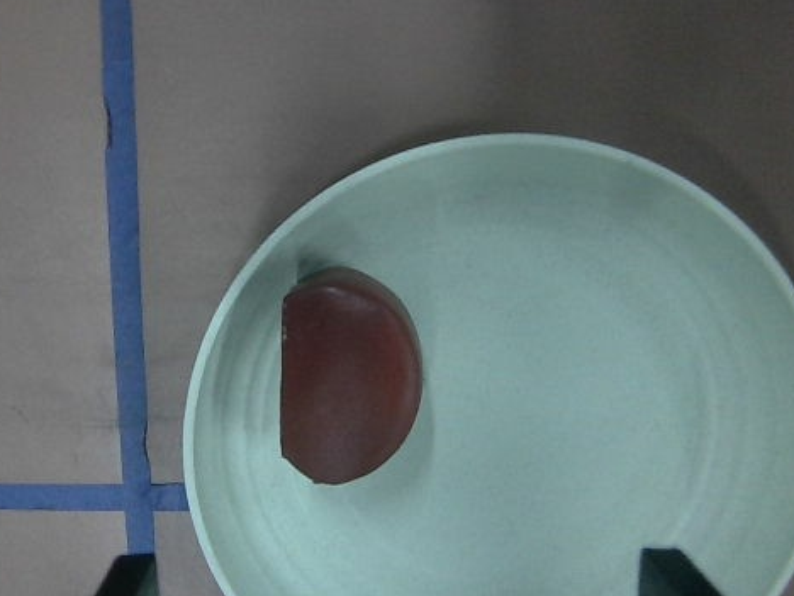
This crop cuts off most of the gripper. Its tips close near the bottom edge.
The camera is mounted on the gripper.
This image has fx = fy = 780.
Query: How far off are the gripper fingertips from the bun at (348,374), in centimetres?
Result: 7.3 centimetres
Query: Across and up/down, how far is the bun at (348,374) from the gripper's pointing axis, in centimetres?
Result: left by 0.8 centimetres / up by 2.6 centimetres
